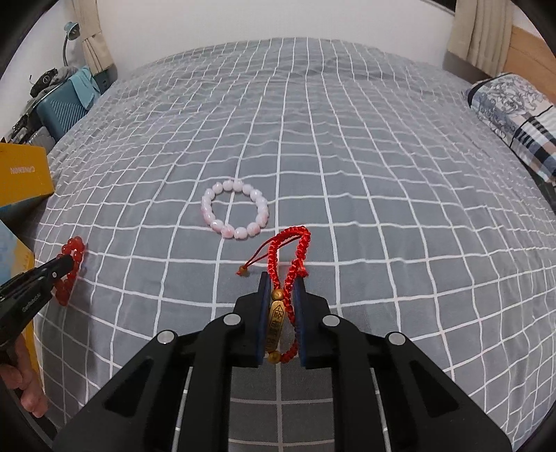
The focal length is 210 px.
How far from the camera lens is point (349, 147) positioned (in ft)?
0.929

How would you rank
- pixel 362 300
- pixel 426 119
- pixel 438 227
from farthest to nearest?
pixel 426 119 → pixel 438 227 → pixel 362 300

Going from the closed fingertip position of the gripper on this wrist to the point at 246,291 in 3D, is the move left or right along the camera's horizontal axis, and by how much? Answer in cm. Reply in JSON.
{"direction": "left", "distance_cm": 3.0}

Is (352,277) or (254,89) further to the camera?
(254,89)

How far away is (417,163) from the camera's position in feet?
0.867

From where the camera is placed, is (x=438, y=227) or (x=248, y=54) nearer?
(x=438, y=227)

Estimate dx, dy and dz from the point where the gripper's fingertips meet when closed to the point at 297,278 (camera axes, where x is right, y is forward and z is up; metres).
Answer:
(0.006, -0.014, 0.008)

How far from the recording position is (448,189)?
227mm

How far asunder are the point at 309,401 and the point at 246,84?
627 millimetres

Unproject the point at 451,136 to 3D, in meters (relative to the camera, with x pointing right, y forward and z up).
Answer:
(0.370, 0.336, 0.201)

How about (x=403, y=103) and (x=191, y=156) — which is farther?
(x=403, y=103)

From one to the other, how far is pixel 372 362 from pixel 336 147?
0.907 ft

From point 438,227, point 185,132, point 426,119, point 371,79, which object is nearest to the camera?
point 438,227

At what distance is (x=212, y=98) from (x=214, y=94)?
0.036 metres

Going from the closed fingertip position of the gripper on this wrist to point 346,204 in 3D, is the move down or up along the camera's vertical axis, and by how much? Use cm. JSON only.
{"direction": "up", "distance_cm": 5.9}

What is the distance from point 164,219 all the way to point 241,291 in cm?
11.8

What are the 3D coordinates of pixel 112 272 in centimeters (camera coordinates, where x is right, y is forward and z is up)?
(-17.8, 16.6, -4.7)

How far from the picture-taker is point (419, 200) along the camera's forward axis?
0.703 ft

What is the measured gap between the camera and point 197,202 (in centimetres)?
21.5

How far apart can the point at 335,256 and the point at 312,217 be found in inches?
1.74

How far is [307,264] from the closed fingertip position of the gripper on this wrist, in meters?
0.048

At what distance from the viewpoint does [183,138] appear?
12.44 inches

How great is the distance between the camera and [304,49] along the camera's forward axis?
0.574m

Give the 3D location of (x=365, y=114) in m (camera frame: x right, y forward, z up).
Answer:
(0.160, 0.363, 0.222)

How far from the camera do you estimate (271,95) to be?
420 millimetres

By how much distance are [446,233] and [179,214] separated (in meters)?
0.287

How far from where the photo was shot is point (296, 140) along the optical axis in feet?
0.949
